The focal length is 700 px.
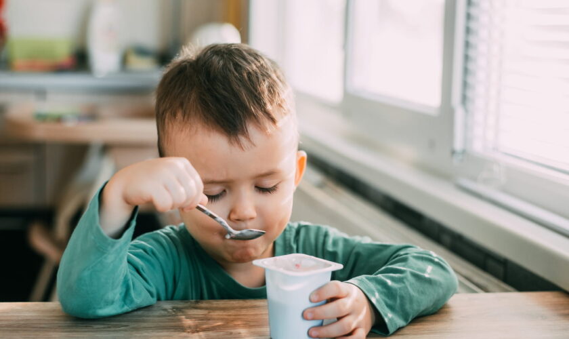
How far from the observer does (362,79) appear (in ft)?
7.45

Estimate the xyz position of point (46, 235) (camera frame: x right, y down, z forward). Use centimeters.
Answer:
(-89, 25, 264)

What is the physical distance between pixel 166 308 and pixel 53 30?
12.8 feet

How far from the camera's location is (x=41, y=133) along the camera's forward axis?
8.16 feet

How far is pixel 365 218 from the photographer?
1.64 metres

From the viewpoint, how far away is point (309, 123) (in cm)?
278

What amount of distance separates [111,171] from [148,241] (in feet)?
6.07

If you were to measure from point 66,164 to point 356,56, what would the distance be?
2.25m

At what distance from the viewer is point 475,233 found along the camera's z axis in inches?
49.3

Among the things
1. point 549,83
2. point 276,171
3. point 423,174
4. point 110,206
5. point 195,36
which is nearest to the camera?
point 110,206

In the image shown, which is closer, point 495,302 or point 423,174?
point 495,302

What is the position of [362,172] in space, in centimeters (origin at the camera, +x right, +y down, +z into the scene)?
(21, 1, 185)

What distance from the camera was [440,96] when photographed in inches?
64.8

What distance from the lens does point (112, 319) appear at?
81cm

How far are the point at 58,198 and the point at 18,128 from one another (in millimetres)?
1493

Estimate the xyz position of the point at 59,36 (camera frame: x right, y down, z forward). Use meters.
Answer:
(-1.40, -0.83, 4.36)

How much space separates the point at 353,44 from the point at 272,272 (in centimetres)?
171

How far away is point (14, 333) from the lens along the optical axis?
76 cm

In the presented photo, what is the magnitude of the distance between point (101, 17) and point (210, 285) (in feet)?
11.0

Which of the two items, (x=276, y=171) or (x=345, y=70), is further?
(x=345, y=70)

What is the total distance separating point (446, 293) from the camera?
2.94 ft

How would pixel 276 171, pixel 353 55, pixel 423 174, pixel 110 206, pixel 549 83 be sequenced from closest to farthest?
1. pixel 110 206
2. pixel 276 171
3. pixel 549 83
4. pixel 423 174
5. pixel 353 55

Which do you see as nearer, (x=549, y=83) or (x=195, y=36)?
(x=549, y=83)
